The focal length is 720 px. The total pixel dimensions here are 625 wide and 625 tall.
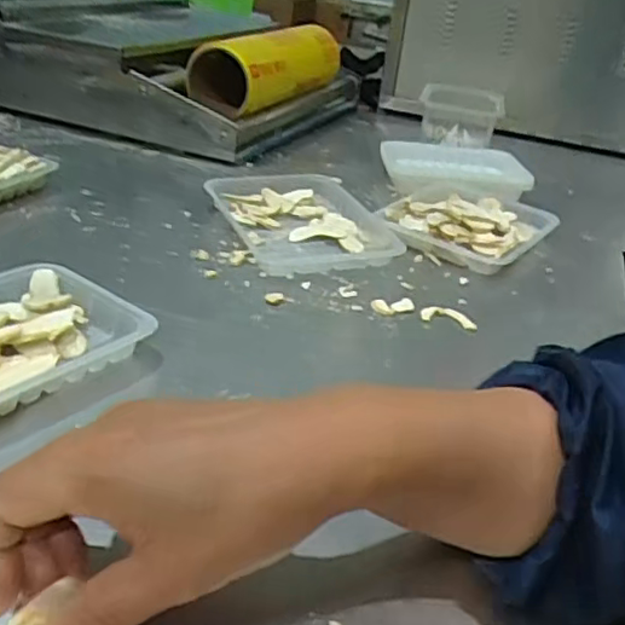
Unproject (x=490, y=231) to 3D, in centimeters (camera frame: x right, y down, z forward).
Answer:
(17.2, -7.8, 69.6)

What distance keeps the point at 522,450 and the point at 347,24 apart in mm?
1361

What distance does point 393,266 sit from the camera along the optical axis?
2.012 ft

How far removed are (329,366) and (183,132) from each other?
0.53 metres

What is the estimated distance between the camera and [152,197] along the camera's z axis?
715mm

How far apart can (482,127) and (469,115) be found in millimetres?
62

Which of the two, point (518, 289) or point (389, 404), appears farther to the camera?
point (518, 289)

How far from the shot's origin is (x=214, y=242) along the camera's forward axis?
2.085ft

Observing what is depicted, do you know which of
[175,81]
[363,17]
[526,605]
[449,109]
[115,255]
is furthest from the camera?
[363,17]

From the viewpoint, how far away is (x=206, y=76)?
90.5 centimetres

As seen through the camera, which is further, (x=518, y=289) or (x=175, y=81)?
(x=175, y=81)

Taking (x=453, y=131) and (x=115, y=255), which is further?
(x=453, y=131)

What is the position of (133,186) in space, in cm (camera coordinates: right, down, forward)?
(-18.5, -13.0, 74.4)

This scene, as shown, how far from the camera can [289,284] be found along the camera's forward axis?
567mm

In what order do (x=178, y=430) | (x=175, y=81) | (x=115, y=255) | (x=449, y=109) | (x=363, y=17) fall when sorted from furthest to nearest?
(x=363, y=17)
(x=449, y=109)
(x=175, y=81)
(x=115, y=255)
(x=178, y=430)

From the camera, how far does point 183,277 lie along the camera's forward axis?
566mm

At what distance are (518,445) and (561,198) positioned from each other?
703mm

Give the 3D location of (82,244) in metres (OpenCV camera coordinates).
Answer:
(-0.195, -0.058, 0.612)

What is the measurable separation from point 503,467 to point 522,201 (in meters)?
0.56

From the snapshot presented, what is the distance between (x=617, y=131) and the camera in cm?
128.4

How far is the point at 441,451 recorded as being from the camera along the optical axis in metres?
0.28

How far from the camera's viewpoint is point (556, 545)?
0.29 metres

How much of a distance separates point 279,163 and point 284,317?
46.4 cm
